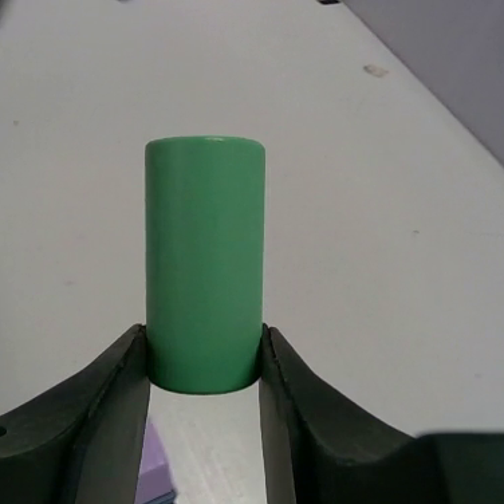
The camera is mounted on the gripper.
Input: If objects in the photo were listed from top to bottom, which of the purple block located at (x=154, y=477) or the mint green cylinder located at (x=203, y=180) would come later?
Output: The purple block
Input: Suppose you list the objects from nearest to farthest relative to the camera. Is the mint green cylinder located at (x=203, y=180) listed earlier than the purple block located at (x=154, y=477)?
Output: Yes
Input: In the picture, is moving to the purple block located at (x=154, y=477) from the centre a move towards or away from the left edge?
Output: Towards
